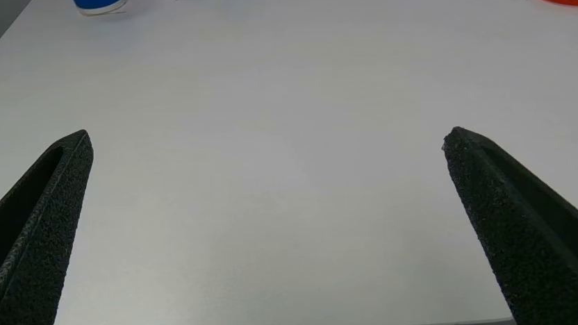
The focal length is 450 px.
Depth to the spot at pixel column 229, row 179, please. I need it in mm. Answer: ~293 millimeters.
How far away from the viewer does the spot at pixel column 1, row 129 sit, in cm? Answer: ~34.4 centimeters.
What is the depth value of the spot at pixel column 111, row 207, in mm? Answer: ~279 millimeters.
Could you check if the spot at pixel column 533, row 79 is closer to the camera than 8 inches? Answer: Nope.
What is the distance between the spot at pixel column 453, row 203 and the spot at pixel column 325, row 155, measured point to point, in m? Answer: ~0.084 meters.
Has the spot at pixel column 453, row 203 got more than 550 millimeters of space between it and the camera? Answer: Nope.
